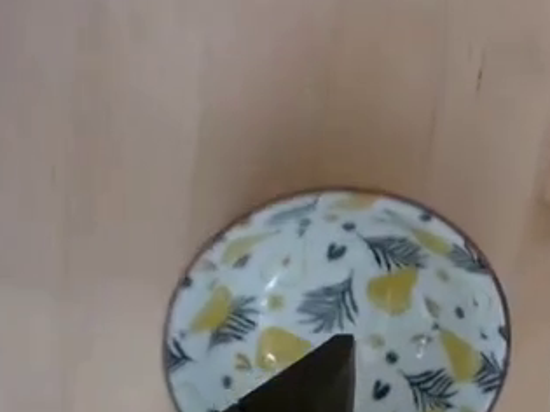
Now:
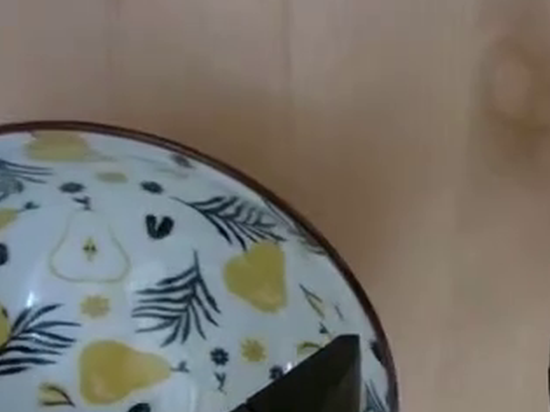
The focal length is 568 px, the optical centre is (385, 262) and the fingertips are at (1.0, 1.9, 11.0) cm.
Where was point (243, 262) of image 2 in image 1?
[384, 280]
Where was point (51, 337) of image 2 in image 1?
[245, 320]
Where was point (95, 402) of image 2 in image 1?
[264, 369]
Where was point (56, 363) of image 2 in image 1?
[245, 339]
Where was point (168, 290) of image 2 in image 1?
[325, 295]
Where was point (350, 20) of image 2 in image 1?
[471, 134]
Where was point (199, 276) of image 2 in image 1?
[350, 287]
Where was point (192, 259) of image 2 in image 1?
[348, 275]
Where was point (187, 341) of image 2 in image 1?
[329, 331]
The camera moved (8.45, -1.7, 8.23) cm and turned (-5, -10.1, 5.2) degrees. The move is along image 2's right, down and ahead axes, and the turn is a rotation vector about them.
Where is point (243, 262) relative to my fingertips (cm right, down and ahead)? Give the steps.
Same point in image 1: (384, 280)
Lens distortion: small
Corrected for the turn = (384, 280) rotated by (5, 10.1, -5.2) degrees = (485, 226)
Disparity in x = 485 - 243 = 242 px
Pixels from centre = 485 - 385 = 100 px
Depth = (focal length · move right - pixels from centre · move ahead) / disparity = (568 · 8.45 - 100 · 8.23) / 242 = (4799.6 - 823) / 242 = 3976.6 / 242 = 16.4 cm
Right of the camera = (x - centre x) · depth / focal length = (243 - 385) · 16.4 / 568 = -4.1 cm
Down from the camera = (y - centre y) · depth / focal length = (262 - 262) · 16.4 / 568 = 0.0 cm
From the fingertips = (right, down, depth) - fingertips = (-4.1, 0.0, 16.4) - (1.0, 1.9, 11.0) = (-5.1, -1.9, 5.4) cm
Between the fingers? no
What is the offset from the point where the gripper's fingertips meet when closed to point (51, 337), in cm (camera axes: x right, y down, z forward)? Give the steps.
Same point in image 1: (245, 320)
Lens distortion: small
Corrected for the turn = (245, 320) rotated by (5, 10.1, -5.2) degrees = (352, 277)
Disparity in x = 352 - 51 = 301 px
Pixels from centre = 352 - 385 = -33 px
Depth = (focal length · move right - pixels from centre · move ahead) / disparity = (568 · 8.45 - (-33) · 8.23) / 301 = (4799.6 - (-271.59)) / 301 = 5071.19 / 301 = 16.8 cm
Right of the camera = (x - centre x) · depth / focal length = (51 - 385) · 16.8 / 568 = -9.9 cm
Down from the camera = (y - centre y) · depth / focal length = (337 - 262) · 16.8 / 568 = 2.2 cm
From the fingertips = (right, down, depth) - fingertips = (-9.9, 2.2, 16.8) - (1.0, 1.9, 11.0) = (-10.9, 0.3, 5.8) cm
Between the fingers? no
